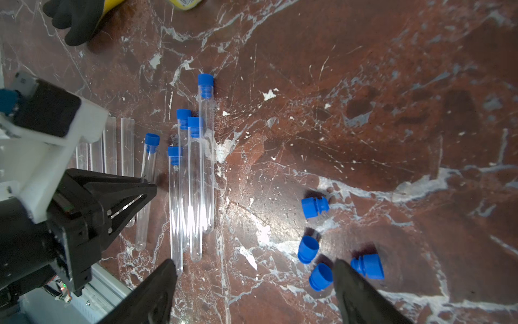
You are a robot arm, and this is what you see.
Query: Give the sideways, vertical and forward/back distances from the fingertips to the blue stopper at pixel [321, 278]. (Unit: cm)
Result: Right by 5.6 cm, down by 6.0 cm, forward by 3.4 cm
Query: Give the sideways, vertical and forward/back distances from the fingertips to the test tube at pixel [173, 151]. (Unit: cm)
Result: Left by 9.3 cm, up by 0.5 cm, forward by 13.1 cm
Query: Should the jaws be shifted right to match up with the bright-blue plastic stopper at pixel [313, 205]? (yes/no)
Result: Yes
Query: How far is it, along the gripper's heading, from the fingertips to the bright-blue plastic stopper at pixel [313, 205], in cm?
Result: 5.6 cm
